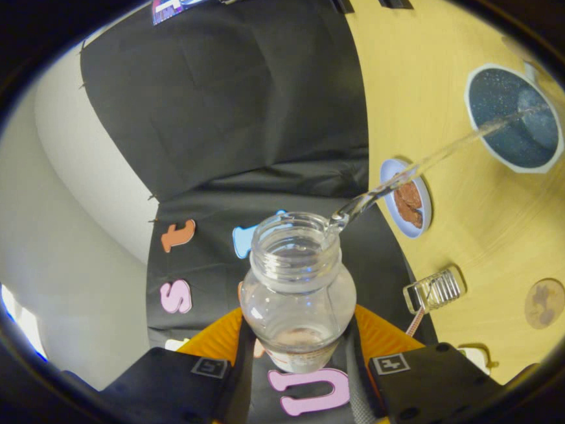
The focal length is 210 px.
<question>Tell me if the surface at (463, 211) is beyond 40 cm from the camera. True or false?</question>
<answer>False</answer>
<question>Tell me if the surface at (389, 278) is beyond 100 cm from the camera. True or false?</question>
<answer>False</answer>
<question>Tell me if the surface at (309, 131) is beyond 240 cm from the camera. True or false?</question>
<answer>False</answer>
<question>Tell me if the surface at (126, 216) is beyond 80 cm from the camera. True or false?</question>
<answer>True</answer>
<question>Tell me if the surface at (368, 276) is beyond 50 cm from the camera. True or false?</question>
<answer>True</answer>
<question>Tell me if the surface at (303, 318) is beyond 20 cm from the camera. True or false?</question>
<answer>False</answer>
